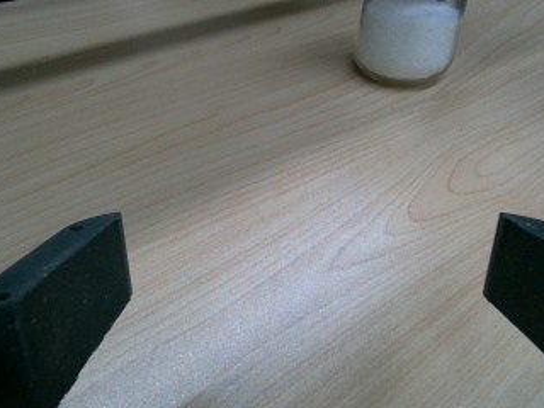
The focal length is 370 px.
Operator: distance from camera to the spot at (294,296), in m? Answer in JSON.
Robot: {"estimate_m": 0.127}
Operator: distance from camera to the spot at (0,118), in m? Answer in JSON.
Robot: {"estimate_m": 0.209}
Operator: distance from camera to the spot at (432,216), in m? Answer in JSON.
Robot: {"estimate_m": 0.154}
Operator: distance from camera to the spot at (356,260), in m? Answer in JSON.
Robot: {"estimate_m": 0.138}
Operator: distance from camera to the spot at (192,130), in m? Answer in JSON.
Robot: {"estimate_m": 0.200}
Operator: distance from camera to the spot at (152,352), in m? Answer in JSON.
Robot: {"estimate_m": 0.112}
